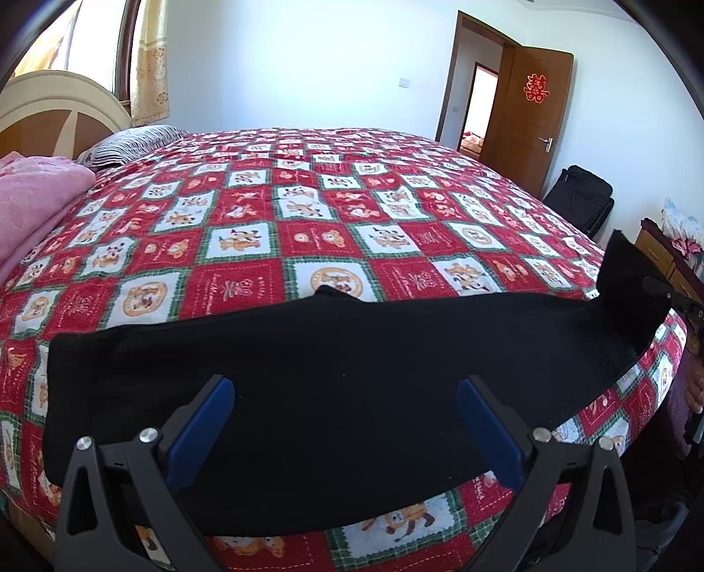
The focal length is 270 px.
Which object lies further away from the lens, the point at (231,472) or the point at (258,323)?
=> point at (258,323)
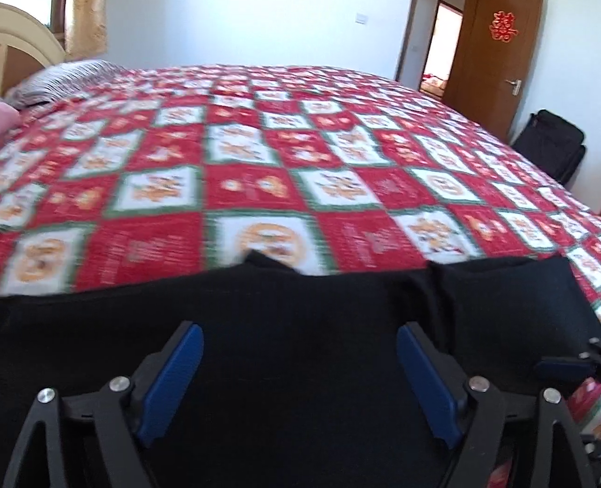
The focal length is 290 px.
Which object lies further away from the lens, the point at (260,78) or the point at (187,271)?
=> point at (260,78)
